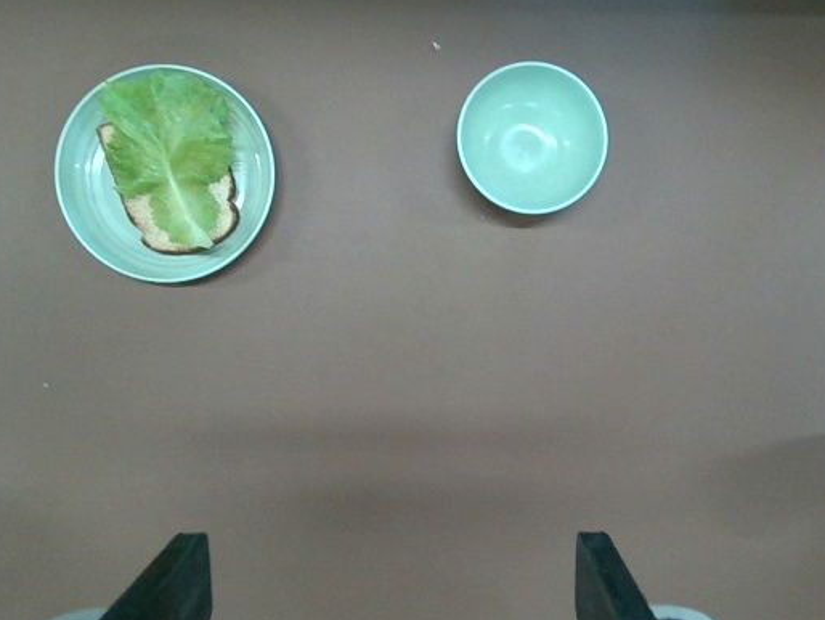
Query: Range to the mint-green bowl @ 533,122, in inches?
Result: The depth is 23.0 inches.
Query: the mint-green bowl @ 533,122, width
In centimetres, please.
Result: Roughly 13.4 centimetres.
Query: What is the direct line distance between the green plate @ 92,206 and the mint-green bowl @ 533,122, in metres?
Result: I get 0.421 metres.
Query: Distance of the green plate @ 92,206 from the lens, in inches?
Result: That's 22.7 inches.
